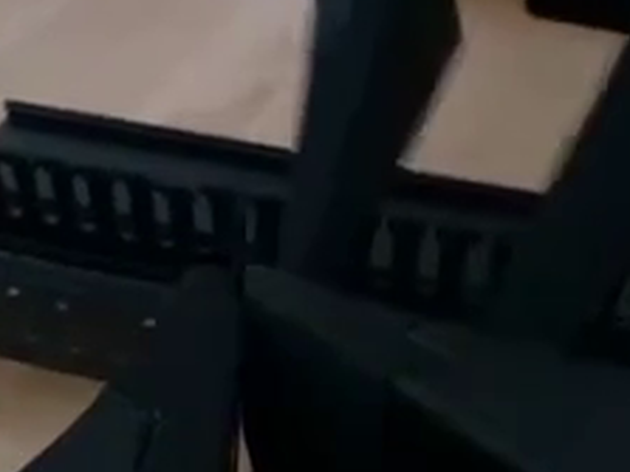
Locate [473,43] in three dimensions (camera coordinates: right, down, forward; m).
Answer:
(0.068, -0.085, 0.415)

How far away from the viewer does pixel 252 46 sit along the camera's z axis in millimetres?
412

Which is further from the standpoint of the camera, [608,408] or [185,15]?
[185,15]

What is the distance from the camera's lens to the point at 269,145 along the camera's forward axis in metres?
0.35

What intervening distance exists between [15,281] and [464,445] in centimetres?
22.4

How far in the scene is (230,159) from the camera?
0.35 metres

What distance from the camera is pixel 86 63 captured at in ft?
1.32

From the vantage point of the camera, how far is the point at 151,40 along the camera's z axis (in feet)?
1.36

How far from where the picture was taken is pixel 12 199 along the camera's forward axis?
0.31 m

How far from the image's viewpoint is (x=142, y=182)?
0.29 meters

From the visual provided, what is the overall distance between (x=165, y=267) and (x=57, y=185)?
46 mm

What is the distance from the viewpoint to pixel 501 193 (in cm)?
34.0

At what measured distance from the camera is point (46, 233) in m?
0.31

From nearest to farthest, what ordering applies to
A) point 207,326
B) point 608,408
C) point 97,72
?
1. point 608,408
2. point 207,326
3. point 97,72

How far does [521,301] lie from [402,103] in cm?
3.9

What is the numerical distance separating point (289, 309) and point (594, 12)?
0.12 m

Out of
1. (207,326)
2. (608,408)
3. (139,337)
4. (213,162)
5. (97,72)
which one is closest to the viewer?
(608,408)

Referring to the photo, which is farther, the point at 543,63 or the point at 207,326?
the point at 543,63

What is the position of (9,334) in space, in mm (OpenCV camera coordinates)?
(-94, 31, 275)

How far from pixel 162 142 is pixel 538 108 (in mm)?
152

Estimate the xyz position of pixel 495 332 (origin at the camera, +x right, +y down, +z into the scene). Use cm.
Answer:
(2.1, 1.1, 11.8)

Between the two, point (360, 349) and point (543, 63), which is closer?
point (360, 349)

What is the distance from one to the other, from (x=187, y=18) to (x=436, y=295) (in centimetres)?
20.5
